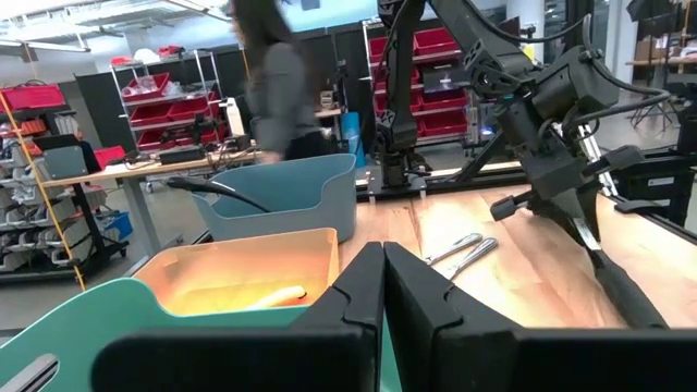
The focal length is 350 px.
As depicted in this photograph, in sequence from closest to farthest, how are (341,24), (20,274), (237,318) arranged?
(237,318)
(20,274)
(341,24)

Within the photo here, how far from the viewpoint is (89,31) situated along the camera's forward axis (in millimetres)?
4447

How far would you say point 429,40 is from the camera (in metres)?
4.06

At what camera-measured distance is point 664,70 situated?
14.020 ft

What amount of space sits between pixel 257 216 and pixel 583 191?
454mm

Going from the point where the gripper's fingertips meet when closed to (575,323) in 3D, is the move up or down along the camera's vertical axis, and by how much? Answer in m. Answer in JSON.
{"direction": "down", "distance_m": 0.104}

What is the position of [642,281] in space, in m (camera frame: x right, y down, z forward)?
(0.327, 0.092, 0.392)

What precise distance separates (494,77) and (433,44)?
13.227 ft

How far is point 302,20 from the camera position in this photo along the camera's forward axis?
4.39m

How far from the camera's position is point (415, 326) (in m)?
0.07

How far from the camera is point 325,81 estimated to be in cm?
453.0

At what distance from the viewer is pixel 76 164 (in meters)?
2.33

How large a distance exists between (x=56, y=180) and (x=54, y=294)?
2.689 ft

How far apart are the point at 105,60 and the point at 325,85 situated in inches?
117.06

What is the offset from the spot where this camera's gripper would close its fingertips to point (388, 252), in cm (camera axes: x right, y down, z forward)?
(0.0, -0.5, -1.3)

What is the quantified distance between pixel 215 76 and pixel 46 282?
2924 millimetres

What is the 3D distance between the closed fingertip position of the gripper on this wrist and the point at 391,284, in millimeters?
24

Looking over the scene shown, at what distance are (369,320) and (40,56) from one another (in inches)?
242.17

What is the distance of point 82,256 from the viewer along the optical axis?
2626mm

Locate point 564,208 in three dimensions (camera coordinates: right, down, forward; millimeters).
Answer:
(276, 12, 453)

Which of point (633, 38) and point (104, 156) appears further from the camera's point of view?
point (633, 38)

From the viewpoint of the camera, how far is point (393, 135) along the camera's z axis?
707 mm

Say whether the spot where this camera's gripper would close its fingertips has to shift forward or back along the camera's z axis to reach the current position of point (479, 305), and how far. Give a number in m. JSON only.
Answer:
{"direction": "back", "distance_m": 0.045}

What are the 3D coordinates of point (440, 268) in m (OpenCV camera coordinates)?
(0.122, 0.095, 0.483)

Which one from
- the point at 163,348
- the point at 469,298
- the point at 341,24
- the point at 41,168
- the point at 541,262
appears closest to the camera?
the point at 163,348

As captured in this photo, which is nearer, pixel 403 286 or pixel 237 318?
pixel 403 286

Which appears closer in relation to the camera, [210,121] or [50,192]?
[50,192]
